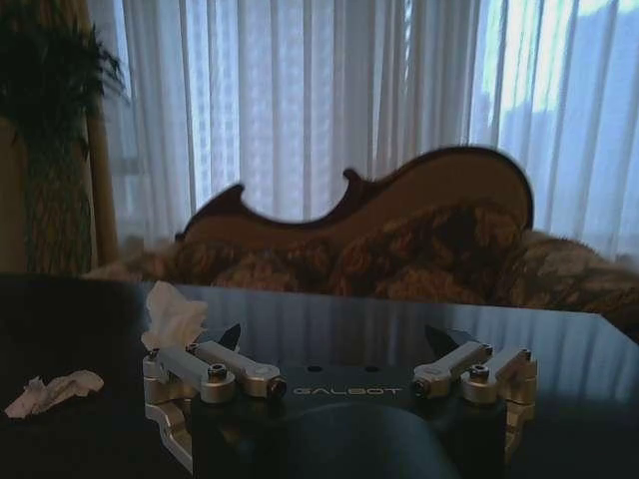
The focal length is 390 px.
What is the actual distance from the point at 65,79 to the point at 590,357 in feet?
7.089

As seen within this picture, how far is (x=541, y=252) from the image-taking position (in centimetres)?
132.7

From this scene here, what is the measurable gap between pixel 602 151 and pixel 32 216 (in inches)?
117.98

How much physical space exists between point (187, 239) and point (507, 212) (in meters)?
1.448

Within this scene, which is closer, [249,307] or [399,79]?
[249,307]

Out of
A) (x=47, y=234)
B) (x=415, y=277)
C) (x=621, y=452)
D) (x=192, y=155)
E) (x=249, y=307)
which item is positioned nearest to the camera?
(x=621, y=452)

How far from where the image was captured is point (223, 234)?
6.178ft

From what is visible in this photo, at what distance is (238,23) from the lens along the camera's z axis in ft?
7.563

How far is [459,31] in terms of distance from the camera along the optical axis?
2146 mm

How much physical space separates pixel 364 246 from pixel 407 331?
42.96 inches

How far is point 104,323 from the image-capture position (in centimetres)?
51.8

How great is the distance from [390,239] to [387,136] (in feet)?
3.172

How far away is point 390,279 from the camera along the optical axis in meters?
1.463

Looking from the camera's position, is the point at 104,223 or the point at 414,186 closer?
the point at 414,186

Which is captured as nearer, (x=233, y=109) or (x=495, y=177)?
(x=495, y=177)

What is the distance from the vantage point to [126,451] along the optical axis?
281 mm

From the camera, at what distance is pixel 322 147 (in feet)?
7.789

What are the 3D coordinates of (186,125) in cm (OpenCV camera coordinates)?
(-83.0, -75.3, 249.3)

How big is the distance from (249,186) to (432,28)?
1.403 m

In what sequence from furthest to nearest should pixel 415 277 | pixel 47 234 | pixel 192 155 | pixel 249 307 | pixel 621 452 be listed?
pixel 192 155 → pixel 47 234 → pixel 415 277 → pixel 249 307 → pixel 621 452

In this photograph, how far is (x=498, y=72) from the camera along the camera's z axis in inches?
84.53

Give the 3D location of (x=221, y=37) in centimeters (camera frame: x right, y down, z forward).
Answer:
(-57.0, -123.9, 233.7)

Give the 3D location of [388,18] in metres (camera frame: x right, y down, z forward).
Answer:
(0.412, -1.264, 2.183)
